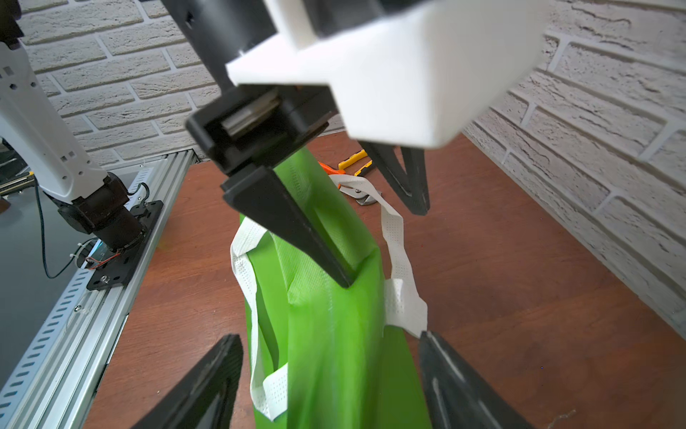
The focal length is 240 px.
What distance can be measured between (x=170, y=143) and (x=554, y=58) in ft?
2.775

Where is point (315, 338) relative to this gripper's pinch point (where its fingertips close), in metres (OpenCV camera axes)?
(-0.009, 0.012, 0.032)

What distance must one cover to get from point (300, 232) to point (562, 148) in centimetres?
47.8

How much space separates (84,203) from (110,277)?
12.5cm

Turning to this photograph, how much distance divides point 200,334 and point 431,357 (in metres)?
0.358

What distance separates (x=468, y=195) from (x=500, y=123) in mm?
182

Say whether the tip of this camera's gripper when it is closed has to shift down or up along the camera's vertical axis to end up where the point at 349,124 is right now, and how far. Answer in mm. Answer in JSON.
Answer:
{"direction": "up", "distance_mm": 69}

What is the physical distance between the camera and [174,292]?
39.6 cm

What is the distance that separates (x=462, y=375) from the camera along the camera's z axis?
7.3 cm

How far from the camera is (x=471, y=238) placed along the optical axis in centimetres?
38.2

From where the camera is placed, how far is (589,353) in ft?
0.880

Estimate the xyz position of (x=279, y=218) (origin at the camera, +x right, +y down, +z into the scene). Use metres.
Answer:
(-0.023, 0.003, 0.108)

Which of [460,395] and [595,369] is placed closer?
[460,395]

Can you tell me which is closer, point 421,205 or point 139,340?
point 421,205

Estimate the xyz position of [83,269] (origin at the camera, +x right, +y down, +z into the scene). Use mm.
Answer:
(-460, 103, 447)

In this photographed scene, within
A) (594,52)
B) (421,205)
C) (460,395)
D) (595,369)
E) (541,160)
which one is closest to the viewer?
(460,395)

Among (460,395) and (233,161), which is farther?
(233,161)

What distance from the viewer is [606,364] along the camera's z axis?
0.260 m

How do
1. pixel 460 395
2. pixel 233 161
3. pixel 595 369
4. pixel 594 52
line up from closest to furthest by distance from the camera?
pixel 460 395
pixel 233 161
pixel 595 369
pixel 594 52

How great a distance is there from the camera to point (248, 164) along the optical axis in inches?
4.26

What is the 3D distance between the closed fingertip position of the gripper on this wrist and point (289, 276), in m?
0.062

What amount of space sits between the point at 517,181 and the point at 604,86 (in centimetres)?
19.4

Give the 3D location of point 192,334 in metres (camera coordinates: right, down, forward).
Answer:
(-0.200, 0.166, 0.346)

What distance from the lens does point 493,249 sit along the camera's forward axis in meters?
0.365

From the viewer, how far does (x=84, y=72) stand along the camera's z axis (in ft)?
1.780

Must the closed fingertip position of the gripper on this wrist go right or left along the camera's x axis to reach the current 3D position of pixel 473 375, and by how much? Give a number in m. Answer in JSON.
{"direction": "right", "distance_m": 0.042}

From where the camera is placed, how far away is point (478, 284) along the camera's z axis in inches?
13.11
